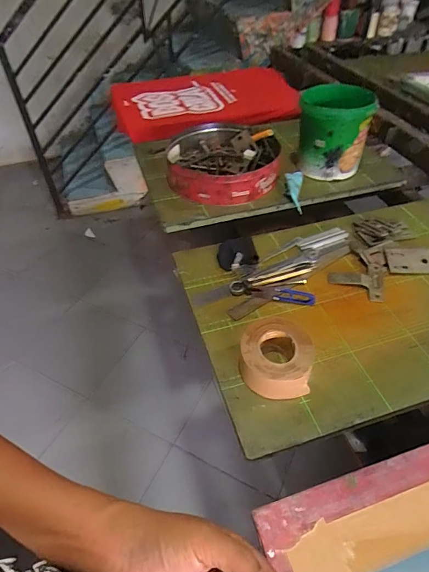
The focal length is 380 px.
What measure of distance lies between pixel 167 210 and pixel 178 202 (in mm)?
35

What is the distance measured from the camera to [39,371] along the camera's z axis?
5.364ft

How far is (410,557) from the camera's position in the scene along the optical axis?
1.157 ft

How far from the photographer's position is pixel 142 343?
5.664 feet

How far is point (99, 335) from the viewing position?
1.765 m

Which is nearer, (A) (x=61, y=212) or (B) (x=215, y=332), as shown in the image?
(B) (x=215, y=332)

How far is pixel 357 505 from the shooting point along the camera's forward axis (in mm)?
387

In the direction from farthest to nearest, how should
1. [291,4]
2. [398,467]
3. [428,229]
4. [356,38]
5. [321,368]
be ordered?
[356,38], [291,4], [428,229], [321,368], [398,467]

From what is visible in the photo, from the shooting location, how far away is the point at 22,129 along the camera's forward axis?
210.7cm

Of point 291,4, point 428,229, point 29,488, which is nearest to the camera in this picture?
point 29,488

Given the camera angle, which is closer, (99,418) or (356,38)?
(99,418)

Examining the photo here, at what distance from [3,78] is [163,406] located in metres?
1.743

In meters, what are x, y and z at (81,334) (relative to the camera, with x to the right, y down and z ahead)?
(-0.629, 0.230, 1.777)

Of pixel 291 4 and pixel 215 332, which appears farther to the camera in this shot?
pixel 291 4

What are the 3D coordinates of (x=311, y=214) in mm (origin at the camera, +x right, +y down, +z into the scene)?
(224, -165, 864)

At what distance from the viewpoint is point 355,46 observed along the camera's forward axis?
7.217ft

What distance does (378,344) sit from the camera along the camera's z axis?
1.841 ft

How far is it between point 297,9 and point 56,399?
2.098 metres

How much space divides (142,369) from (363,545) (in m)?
1.375

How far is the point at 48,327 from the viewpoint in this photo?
5.962ft

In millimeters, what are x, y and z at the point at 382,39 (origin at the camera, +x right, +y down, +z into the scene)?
(1020, -1492, 2278)

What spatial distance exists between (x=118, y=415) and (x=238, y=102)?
1.255 meters

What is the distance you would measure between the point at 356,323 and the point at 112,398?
1235mm
